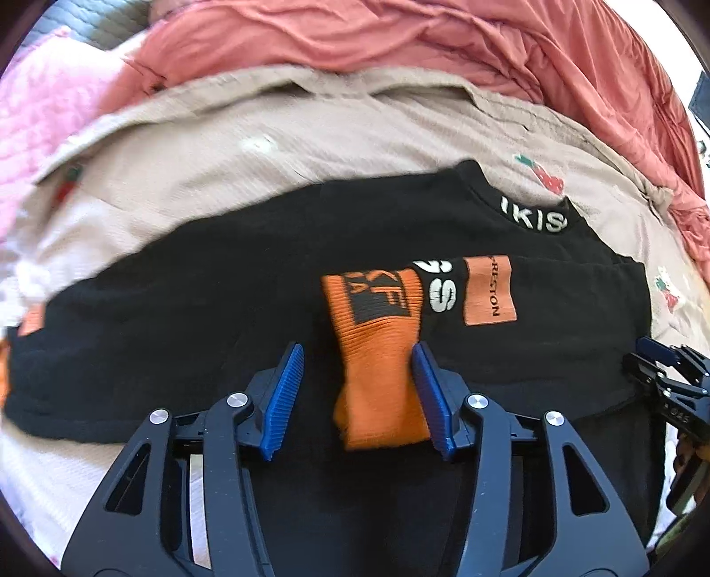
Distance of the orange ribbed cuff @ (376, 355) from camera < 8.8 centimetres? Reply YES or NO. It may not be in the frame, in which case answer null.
NO
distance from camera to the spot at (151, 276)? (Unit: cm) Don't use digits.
fifteen centimetres
